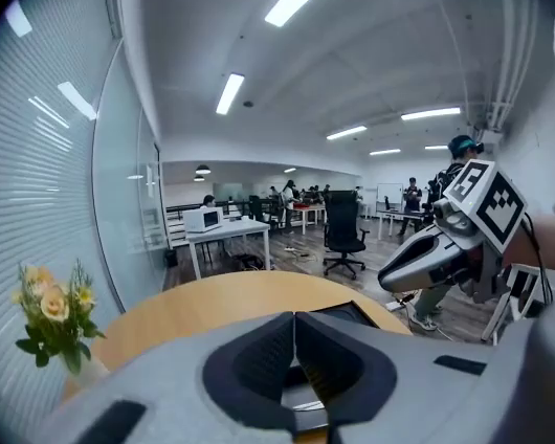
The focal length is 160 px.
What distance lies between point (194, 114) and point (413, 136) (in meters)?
6.936

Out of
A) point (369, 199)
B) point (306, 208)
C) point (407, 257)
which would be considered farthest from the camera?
point (369, 199)

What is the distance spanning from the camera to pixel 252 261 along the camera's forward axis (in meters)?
2.522

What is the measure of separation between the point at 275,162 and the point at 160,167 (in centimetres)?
308.2

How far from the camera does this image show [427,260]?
4.81 inches

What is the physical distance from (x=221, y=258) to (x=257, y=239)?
1.417m

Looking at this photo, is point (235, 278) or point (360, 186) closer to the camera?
point (235, 278)

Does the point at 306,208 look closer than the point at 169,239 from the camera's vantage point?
No

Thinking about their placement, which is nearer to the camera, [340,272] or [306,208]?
[340,272]

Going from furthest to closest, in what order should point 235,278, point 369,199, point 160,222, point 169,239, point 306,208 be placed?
point 369,199 → point 306,208 → point 169,239 → point 160,222 → point 235,278

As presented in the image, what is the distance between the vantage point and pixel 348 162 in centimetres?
602.5

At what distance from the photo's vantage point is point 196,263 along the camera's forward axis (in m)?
1.647

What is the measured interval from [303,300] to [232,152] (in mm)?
4352

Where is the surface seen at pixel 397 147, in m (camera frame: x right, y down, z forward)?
(4.491, -2.980, 4.822)

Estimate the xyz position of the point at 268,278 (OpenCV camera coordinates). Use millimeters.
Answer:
(-45, 264, 717)

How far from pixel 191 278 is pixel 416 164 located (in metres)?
7.783

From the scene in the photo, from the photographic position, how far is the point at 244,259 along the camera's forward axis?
2.492 m

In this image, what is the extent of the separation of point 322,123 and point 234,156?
2911 millimetres

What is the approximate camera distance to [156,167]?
285.0 centimetres

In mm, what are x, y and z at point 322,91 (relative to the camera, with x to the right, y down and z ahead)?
(965, -3067, 3056)

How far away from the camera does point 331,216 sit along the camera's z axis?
2.297 m

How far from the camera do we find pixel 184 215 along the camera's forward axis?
175.3 centimetres

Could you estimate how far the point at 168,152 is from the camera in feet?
10.830
